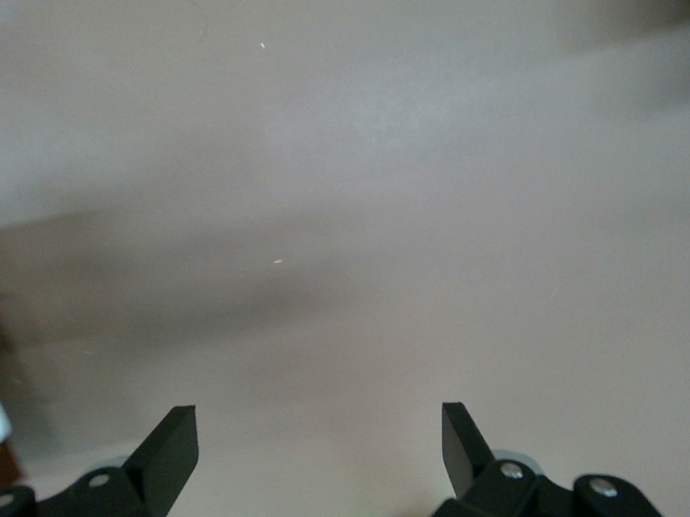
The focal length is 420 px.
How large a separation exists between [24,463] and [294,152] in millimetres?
643

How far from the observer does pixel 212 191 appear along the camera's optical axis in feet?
1.815

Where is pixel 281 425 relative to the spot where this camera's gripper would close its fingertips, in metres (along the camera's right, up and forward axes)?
(-0.089, -0.193, 0.470)

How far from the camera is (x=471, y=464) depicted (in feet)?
0.381

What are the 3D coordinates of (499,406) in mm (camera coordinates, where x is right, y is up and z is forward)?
(229, -221, 624)

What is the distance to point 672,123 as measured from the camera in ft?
1.740

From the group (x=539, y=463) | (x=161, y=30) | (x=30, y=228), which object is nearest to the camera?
(x=161, y=30)

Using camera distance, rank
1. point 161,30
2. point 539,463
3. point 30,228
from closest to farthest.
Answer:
point 161,30
point 30,228
point 539,463

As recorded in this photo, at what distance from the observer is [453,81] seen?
52.1cm

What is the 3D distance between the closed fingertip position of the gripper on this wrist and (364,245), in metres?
0.414

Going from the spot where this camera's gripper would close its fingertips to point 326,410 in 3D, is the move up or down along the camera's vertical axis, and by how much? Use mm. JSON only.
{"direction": "down", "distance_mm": 167}

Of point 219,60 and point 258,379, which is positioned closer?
point 219,60

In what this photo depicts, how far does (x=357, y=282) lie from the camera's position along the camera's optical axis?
58.1 centimetres

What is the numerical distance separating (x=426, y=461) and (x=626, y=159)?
0.519 meters

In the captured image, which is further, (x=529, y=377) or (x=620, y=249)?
(x=529, y=377)

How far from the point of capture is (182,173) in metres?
0.548

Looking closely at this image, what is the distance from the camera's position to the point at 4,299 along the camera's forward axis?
0.587m

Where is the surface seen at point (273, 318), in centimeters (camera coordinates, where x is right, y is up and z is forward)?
(-10.6, -8.3, 59.4)

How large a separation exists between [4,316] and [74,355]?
0.361 ft

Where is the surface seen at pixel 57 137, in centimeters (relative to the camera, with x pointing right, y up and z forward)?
(-37.7, 16.0, 53.7)

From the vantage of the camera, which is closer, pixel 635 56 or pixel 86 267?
pixel 635 56

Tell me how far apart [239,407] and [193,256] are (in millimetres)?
238

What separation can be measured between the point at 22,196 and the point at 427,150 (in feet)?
1.782

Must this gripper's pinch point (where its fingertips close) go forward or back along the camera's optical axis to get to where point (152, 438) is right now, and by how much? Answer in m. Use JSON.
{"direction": "back", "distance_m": 0.028}

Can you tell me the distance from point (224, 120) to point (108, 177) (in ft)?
0.575

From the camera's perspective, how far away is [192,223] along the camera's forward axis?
0.563 metres

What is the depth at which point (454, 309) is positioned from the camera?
0.590 metres
